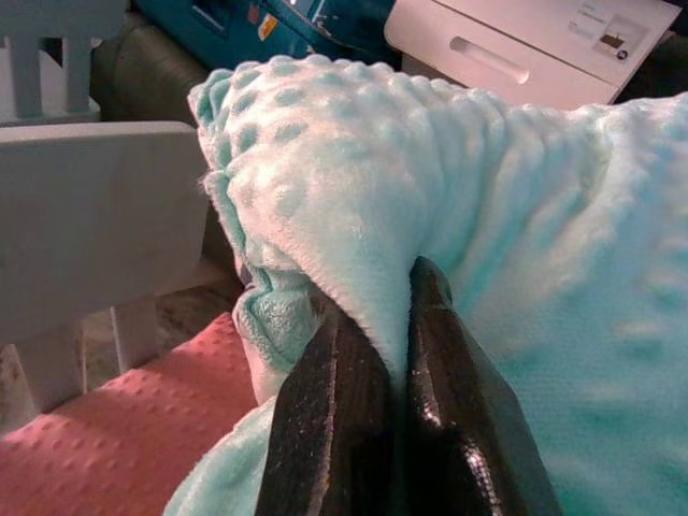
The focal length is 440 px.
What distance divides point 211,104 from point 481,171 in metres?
0.093

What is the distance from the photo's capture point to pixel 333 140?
0.101 metres

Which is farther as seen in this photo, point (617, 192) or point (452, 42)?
point (452, 42)

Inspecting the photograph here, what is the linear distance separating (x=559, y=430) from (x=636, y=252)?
0.187 feet

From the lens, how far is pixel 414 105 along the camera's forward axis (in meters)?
0.131

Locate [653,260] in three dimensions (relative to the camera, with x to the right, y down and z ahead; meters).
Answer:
(0.081, 0.000, 0.117)

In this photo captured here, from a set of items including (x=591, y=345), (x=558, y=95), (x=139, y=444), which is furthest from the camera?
(x=558, y=95)

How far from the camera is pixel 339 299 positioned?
7.3 cm

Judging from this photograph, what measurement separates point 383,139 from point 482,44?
0.628m

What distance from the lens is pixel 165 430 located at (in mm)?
451

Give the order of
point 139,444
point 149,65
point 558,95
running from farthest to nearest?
point 149,65, point 558,95, point 139,444

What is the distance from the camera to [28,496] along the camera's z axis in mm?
382

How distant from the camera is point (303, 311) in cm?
9.6

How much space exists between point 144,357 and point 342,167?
49.5cm

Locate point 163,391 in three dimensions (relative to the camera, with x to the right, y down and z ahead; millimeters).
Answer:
(-208, 144, 479)

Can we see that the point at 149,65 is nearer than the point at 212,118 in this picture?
No

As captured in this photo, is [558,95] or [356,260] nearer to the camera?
[356,260]

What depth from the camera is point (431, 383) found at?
2.44 inches

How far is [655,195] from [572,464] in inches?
3.50

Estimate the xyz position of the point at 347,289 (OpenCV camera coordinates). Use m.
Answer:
(-0.001, 0.005, 0.073)

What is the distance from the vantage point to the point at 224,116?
0.138 m

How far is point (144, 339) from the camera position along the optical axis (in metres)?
0.494

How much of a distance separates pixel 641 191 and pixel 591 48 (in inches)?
22.57
